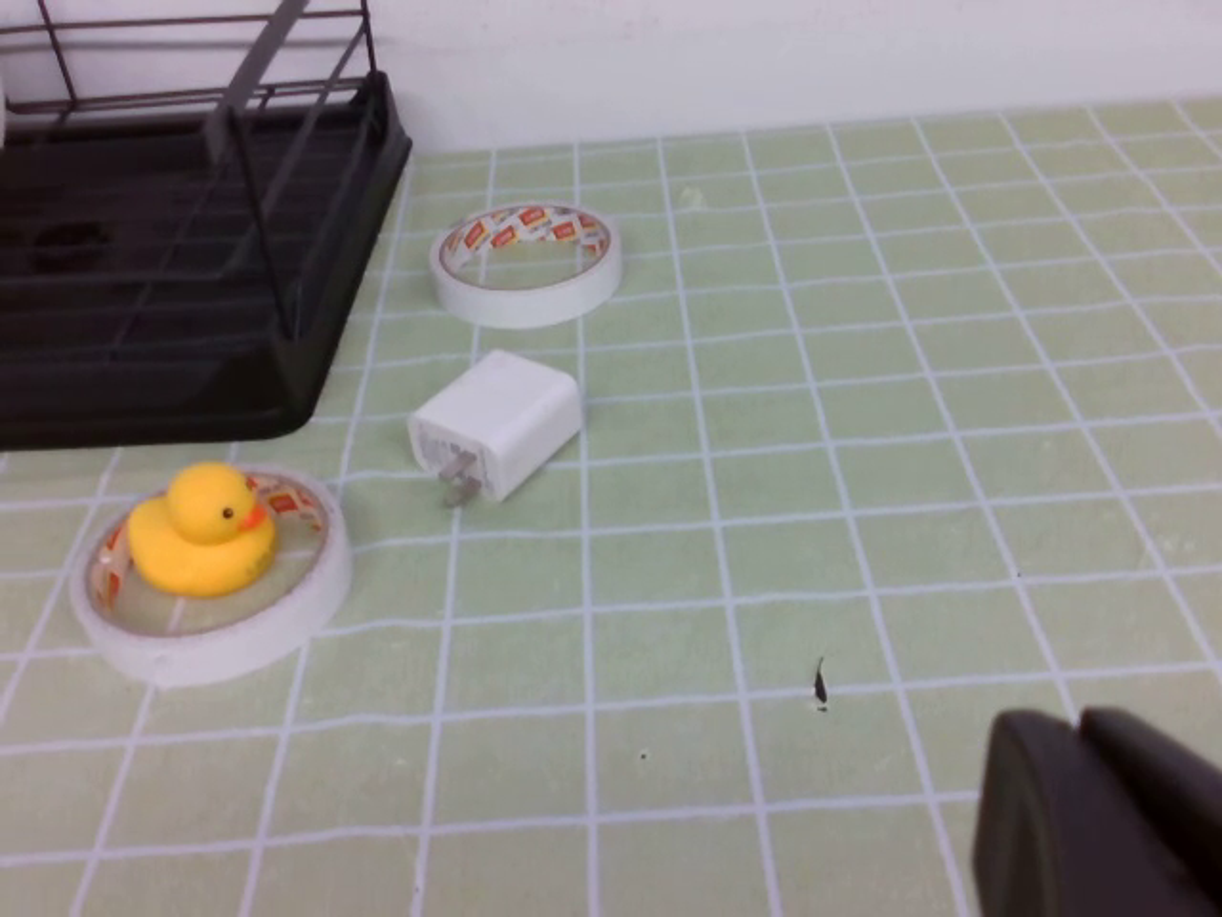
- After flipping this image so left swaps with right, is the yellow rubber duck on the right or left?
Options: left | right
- right
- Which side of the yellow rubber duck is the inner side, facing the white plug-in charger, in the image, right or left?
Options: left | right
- right
